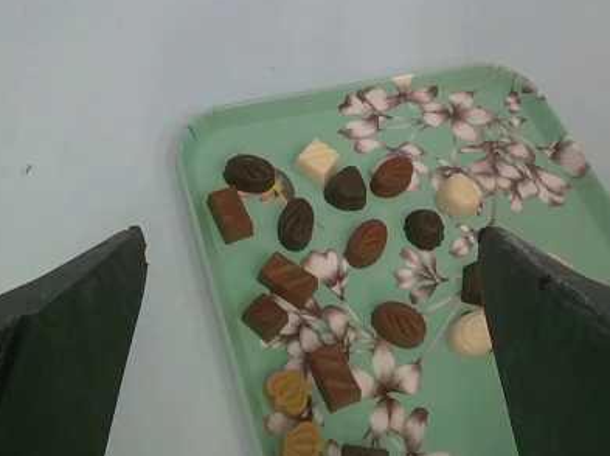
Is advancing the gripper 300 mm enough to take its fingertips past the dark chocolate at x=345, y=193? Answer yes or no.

yes

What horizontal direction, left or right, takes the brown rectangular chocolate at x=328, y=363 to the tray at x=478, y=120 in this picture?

right

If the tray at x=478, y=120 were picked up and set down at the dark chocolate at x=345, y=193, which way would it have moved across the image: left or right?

left

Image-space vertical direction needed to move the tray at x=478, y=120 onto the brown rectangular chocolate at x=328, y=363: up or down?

down

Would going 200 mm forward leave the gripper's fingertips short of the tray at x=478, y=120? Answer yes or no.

yes

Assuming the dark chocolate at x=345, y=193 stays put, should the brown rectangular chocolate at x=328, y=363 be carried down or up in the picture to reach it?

up

